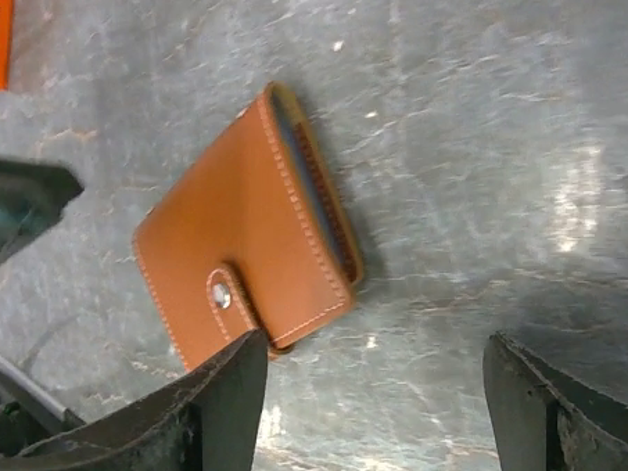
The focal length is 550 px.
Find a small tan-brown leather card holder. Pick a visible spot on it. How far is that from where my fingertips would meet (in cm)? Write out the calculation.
Where the fingertips would meet: pixel (373, 346), depth ≈ 14.9 cm
Small tan-brown leather card holder: pixel (247, 248), depth ≈ 18.7 cm
Ahead = object depth - fingertip depth = 18.7 - 14.9 = 3.8 cm
Right of the fingertips ≈ -4.4 cm
Down from the fingertips ≈ -2.9 cm
Total distance = √(ahead² + right² + down²) = √(3.8² + (-4.4)² + (-2.9)²) = 6.5 cm
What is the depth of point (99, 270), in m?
0.301
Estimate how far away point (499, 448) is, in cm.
13.4
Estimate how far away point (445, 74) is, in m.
0.150
